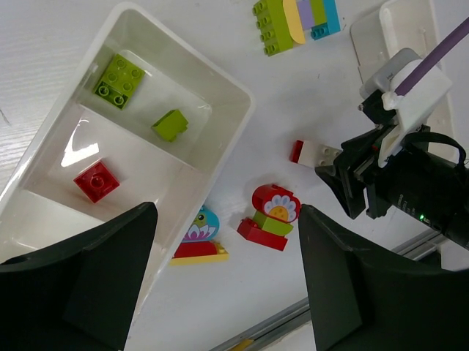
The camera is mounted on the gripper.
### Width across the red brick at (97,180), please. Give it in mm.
Approximately 33mm

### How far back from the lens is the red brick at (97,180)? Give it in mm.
Approximately 297mm

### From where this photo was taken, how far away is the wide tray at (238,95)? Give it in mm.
Approximately 282mm

